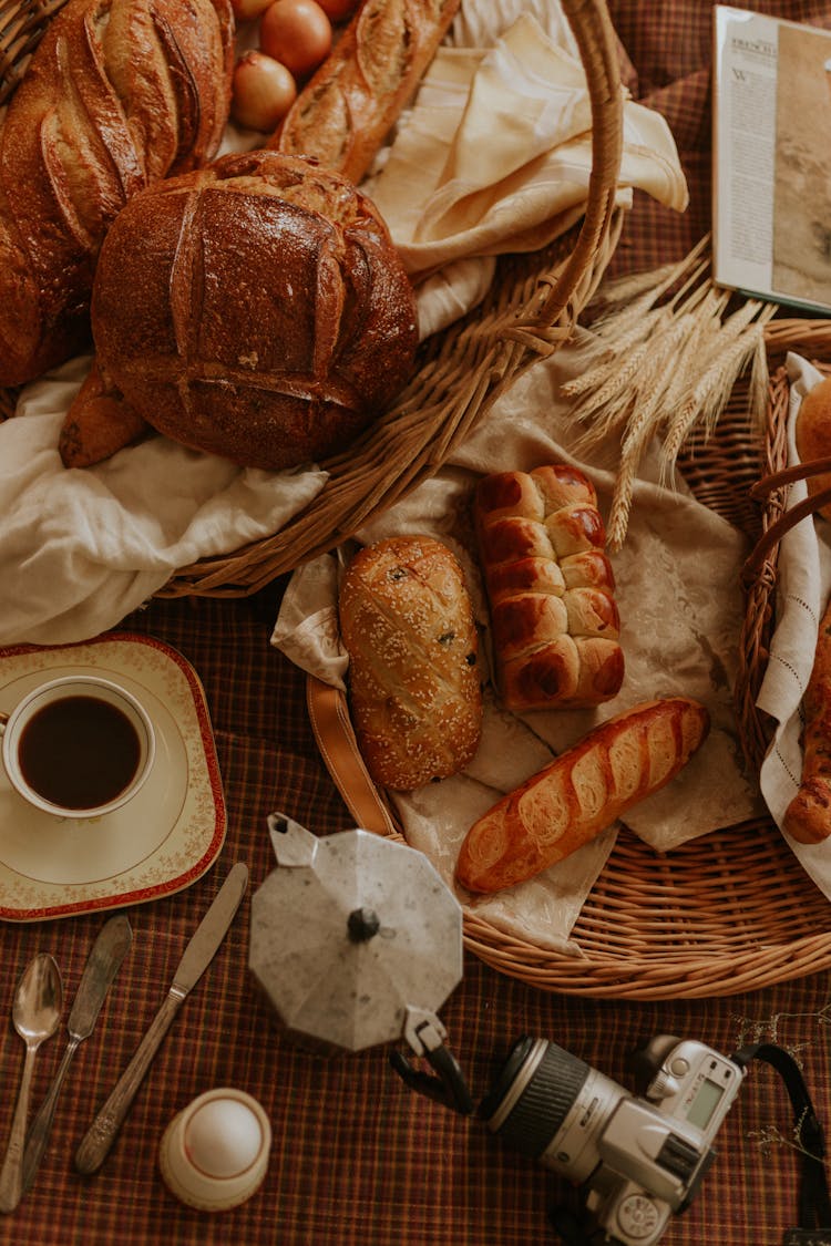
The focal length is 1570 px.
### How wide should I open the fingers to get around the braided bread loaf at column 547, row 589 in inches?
~3.2 inches

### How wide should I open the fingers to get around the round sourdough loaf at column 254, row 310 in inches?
~7.8 inches

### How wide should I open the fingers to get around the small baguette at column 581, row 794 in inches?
~2.1 inches

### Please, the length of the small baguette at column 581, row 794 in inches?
~7.6 inches

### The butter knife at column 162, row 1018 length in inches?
~8.4 inches

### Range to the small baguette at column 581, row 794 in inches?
~39.6 inches

